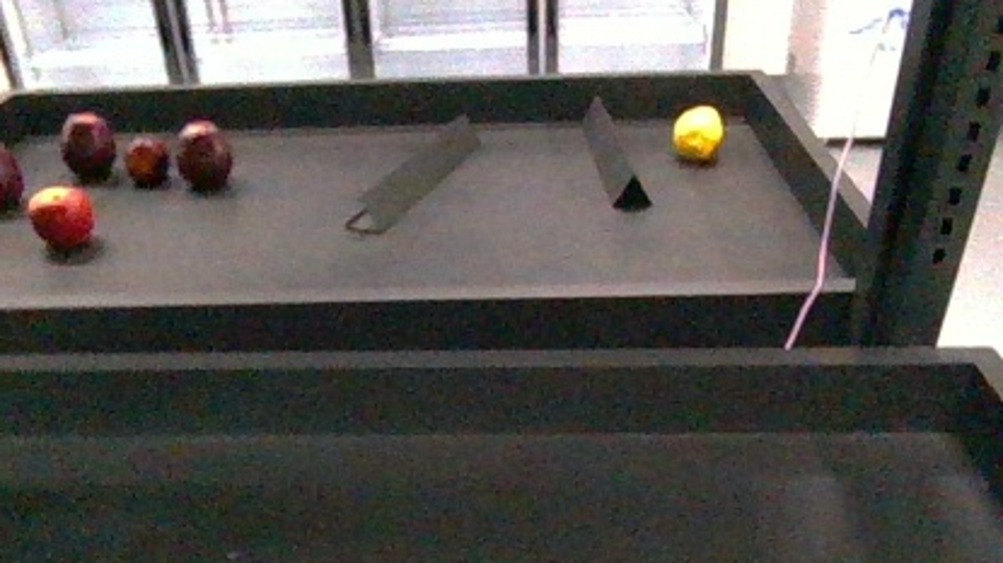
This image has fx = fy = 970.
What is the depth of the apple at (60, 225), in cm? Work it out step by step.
Actual span ~ 7.6 cm
Endpoints: (60, 187), (60, 250)
Span in the image = 250 - 187 = 63 px
Distance = focal length * actual span / span in the image = 970 * 7.6 / 63 = 117.0 cm
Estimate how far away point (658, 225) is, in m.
1.183
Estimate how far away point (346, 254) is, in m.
1.133
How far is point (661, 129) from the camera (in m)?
1.501
